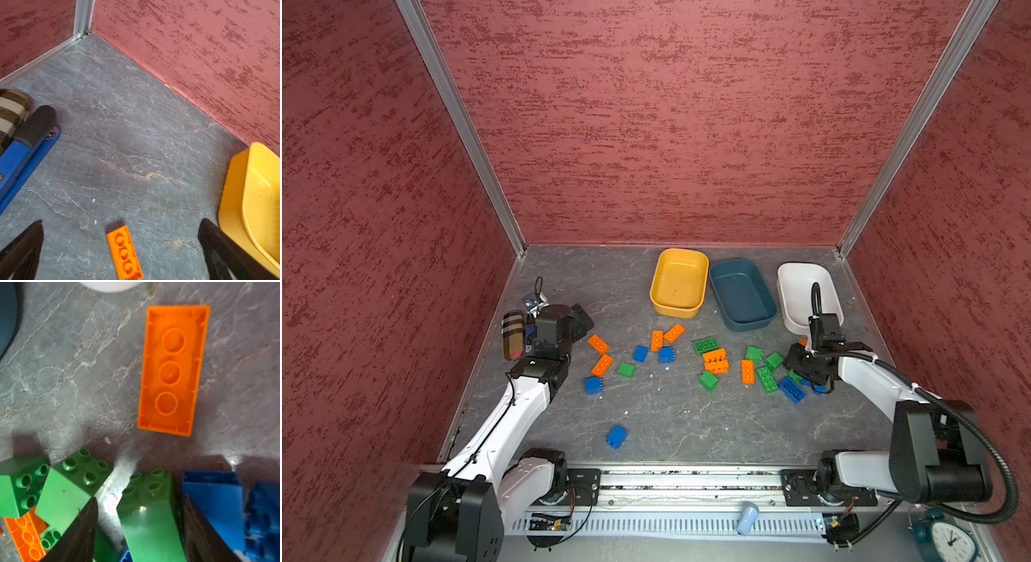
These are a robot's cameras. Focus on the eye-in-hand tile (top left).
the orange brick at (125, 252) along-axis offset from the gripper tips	3 inches
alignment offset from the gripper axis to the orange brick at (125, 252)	Right 0 inches; down 6 inches
